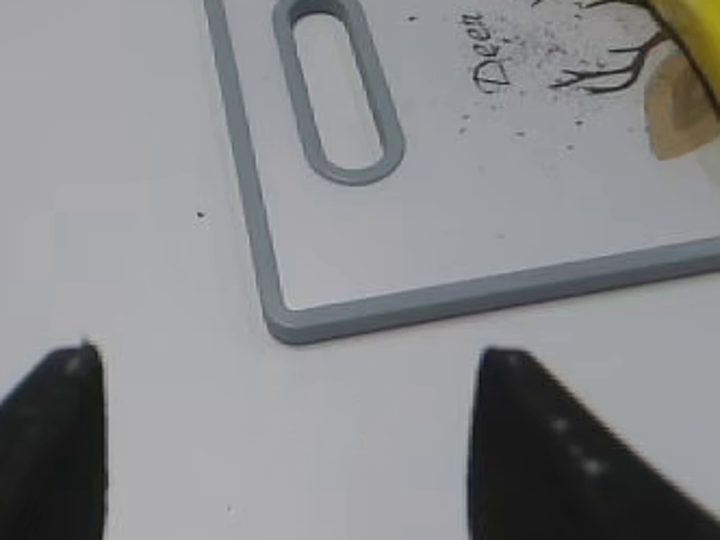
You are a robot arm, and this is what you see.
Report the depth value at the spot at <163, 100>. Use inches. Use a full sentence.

The z-distance from the camera to the spot at <163, 100> is 17.2 inches.

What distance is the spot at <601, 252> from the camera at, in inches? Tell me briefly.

The spot at <601, 252> sits 15.7 inches from the camera.

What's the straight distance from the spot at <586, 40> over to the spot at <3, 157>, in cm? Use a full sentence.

From the spot at <586, 40> to the spot at <3, 157> it is 24.7 centimetres.

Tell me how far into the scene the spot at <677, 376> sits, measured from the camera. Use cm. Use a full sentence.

The camera sees the spot at <677, 376> at a depth of 37.9 centimetres.

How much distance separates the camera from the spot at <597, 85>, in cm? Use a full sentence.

From where the picture was taken, the spot at <597, 85> is about 43.8 centimetres away.

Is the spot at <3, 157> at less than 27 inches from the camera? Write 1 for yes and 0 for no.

1

